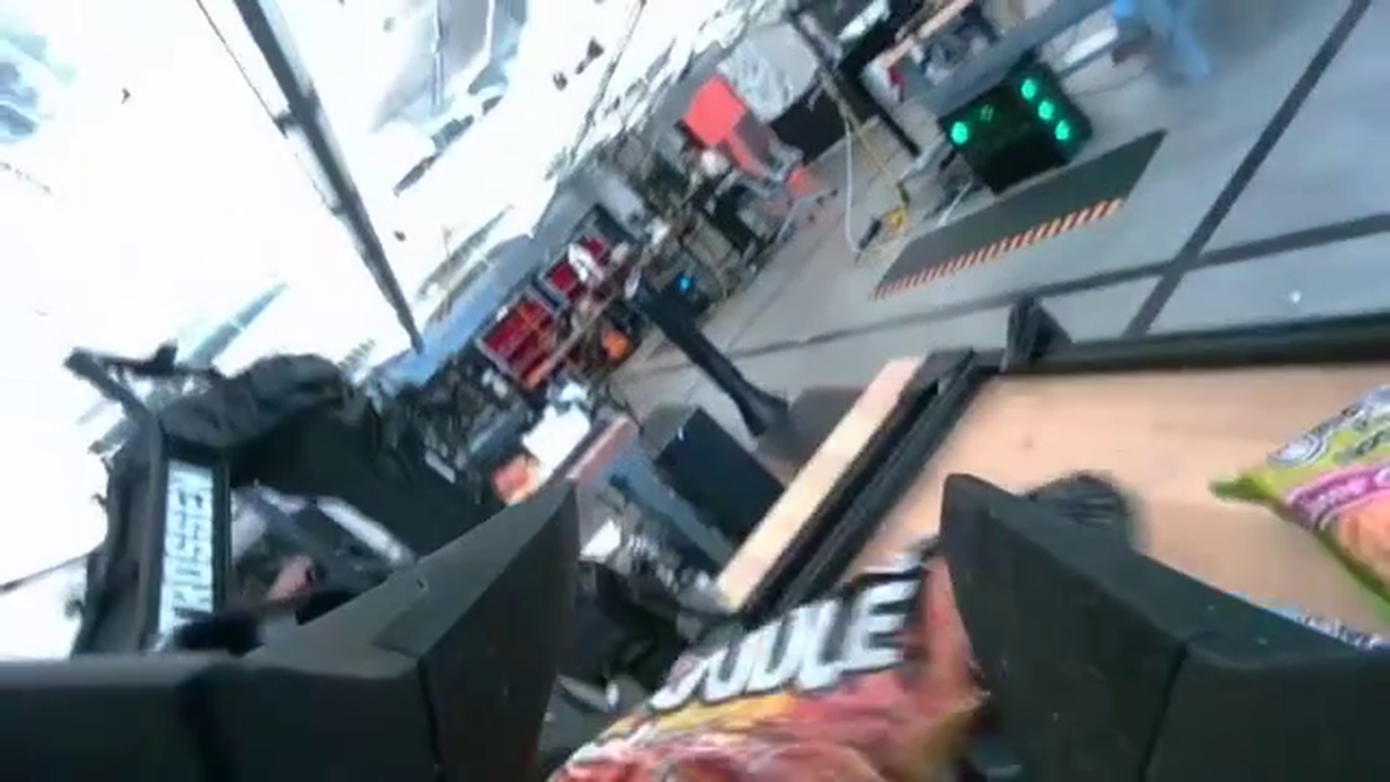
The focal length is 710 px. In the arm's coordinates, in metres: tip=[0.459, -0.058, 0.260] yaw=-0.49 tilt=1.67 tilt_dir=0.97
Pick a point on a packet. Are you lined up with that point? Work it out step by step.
Packet: pixel (1319, 478)
Where the gripper would land, going straight down: below the image
Gap right in the image ≈ 0.134 m
Gap up in the image ≈ 0.177 m
Image right, in the arm's axes = (cos(yaw), sin(yaw)) = (cos(-0.49), sin(-0.49)) = (0.882, -0.471)
Image up, in the arm's axes = (-sin(yaw), cos(yaw)) = (0.471, 0.882)
Move = gap right · image right + gap up · image up = 0.134 · (0.882, -0.471) + 0.177 · (0.471, 0.882) = (0.202, 0.093) m
Goal = tip + move = (0.459, -0.058) + (0.202, 0.093) = (0.661, 0.035) m
Distance to move = √(0.202² + 0.093²) = 0.222 m
Lined up (within 0.02 m)? 0.222 ≥ 0.02, so no
